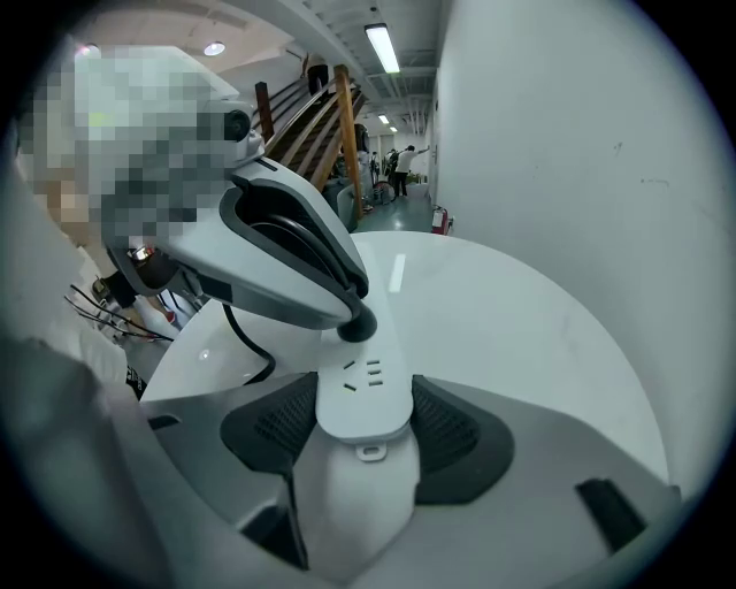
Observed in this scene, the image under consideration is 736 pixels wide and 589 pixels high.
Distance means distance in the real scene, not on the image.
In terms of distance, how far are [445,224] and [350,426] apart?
1.66 meters

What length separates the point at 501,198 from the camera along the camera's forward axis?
0.49m

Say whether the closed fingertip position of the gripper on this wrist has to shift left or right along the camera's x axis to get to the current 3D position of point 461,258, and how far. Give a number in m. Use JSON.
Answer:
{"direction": "right", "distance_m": 0.150}

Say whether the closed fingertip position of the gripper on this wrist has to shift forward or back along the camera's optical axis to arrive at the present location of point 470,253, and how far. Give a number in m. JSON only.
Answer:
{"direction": "forward", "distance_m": 0.144}

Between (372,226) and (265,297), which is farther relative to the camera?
(372,226)

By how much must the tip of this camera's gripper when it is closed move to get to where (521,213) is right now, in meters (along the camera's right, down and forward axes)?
(0.449, -0.281, 0.273)

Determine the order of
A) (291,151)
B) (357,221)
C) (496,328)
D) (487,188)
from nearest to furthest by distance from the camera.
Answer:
(496,328) → (487,188) → (291,151) → (357,221)

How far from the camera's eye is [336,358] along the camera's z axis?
0.325 ft

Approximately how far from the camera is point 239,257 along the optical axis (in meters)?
0.06

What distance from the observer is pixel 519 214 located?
39.3 centimetres

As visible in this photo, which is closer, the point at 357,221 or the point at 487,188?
the point at 487,188

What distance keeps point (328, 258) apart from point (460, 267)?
204 mm

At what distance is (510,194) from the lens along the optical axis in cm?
43.3

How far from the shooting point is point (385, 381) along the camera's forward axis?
0.09 metres

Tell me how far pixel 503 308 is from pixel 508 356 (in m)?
0.06

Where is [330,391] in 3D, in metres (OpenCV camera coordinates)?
(-0.021, 0.054, 0.086)

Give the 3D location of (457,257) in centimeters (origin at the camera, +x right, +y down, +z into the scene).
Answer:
(13.8, -5.5, 25.0)

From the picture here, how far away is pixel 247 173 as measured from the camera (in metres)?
0.08

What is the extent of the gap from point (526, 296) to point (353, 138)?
8.916 feet

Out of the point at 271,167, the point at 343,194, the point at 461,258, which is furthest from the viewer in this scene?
the point at 343,194

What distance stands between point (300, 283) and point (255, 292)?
19 millimetres

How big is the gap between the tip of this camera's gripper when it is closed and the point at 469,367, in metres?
0.10

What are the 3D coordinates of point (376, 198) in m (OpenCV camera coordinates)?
(0.164, -1.913, 3.288)

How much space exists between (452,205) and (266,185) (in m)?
1.61

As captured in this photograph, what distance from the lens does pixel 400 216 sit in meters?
2.86

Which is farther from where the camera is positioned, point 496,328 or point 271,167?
point 496,328

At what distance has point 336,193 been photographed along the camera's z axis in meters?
1.82
